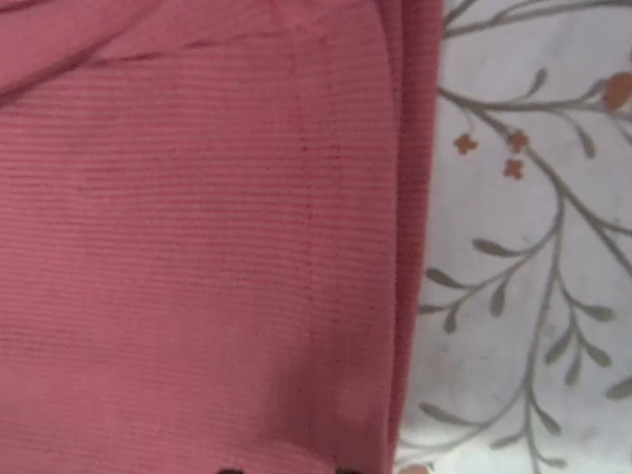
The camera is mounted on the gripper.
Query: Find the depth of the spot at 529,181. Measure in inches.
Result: About 3.9 inches from the camera.
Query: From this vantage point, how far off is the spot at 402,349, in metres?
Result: I'd estimate 0.110 metres.
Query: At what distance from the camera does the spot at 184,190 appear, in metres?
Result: Roughly 0.103 metres from the viewpoint.
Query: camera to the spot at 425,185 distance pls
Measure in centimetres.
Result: Estimated at 10.1 centimetres.
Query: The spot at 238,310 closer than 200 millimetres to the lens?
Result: yep
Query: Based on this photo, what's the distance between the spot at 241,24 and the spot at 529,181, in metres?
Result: Approximately 0.065 metres.
